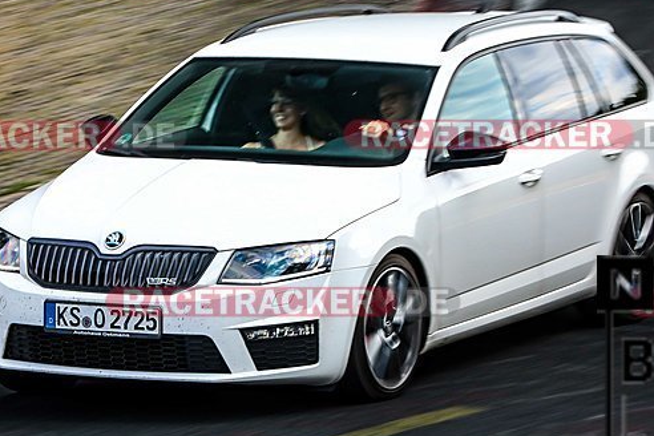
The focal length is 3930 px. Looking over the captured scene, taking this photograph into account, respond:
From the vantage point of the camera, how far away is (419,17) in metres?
20.0

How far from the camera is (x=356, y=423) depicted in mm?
15929

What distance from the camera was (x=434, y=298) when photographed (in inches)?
677

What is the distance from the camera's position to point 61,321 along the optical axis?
1615 centimetres

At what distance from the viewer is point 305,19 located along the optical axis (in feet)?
71.2

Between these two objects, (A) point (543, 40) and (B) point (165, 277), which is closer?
(B) point (165, 277)

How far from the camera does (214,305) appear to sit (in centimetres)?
1576

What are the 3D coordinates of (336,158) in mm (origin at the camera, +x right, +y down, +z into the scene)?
(44, -260, 17297)

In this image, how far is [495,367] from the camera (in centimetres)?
1793

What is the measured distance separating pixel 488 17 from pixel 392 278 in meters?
3.10

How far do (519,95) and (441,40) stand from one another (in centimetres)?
56

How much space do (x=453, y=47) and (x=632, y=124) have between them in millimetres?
2212

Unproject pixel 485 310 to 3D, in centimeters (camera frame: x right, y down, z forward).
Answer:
(73, 42, 1799)

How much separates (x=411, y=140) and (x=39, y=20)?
740 inches

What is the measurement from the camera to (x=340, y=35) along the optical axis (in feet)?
62.7

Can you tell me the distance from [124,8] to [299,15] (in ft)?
52.9

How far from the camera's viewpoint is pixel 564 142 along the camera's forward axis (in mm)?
19076

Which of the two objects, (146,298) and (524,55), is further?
(524,55)

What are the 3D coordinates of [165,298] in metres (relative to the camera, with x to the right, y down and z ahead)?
(-0.65, 0.32, 15.81)

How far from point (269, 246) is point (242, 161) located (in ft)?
5.04

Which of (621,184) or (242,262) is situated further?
(621,184)
